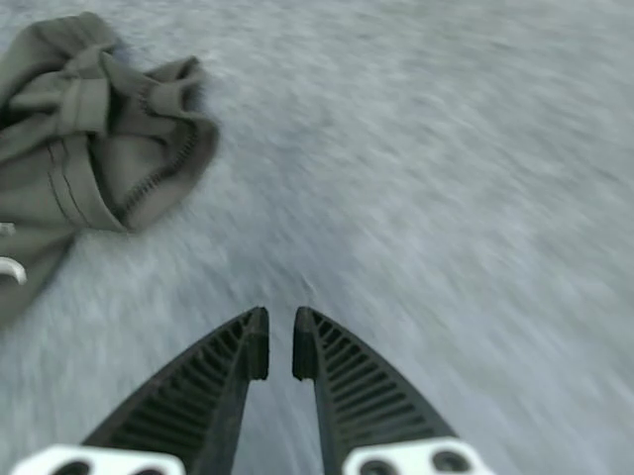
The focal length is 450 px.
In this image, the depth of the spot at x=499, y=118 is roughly 20.6 cm.
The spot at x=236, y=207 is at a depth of 20.0 cm.
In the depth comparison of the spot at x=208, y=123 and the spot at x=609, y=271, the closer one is the spot at x=609, y=271.
